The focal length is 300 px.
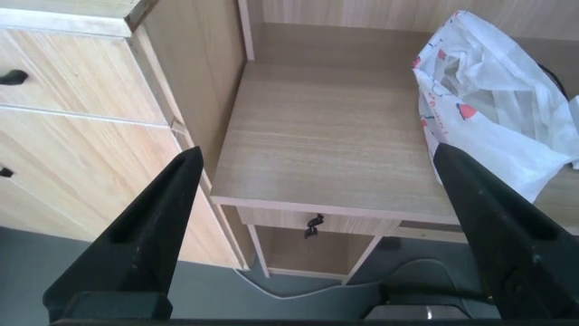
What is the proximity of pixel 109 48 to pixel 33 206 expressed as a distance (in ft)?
2.28

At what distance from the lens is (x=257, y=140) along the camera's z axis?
489 millimetres

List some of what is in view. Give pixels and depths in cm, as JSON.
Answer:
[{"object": "bag", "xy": [489, 100], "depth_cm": 53.8}]

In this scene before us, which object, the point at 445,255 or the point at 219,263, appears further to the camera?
the point at 445,255

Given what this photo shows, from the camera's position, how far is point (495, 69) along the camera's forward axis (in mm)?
525

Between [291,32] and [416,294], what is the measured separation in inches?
35.56

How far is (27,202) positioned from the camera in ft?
2.36

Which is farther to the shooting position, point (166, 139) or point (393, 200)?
point (393, 200)

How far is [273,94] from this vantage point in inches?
21.55

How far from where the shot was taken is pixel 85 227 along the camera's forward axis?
2.709 ft

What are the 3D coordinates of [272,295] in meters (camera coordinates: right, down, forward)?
(-0.057, 0.422, 0.992)

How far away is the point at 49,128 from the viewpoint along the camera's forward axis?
414mm

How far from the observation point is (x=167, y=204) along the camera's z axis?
96mm

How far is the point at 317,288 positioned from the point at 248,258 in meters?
0.26

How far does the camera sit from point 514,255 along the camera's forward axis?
0.08 metres

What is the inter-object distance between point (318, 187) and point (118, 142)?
11.52 inches

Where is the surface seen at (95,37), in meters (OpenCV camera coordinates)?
(-0.180, -0.122, 0.272)
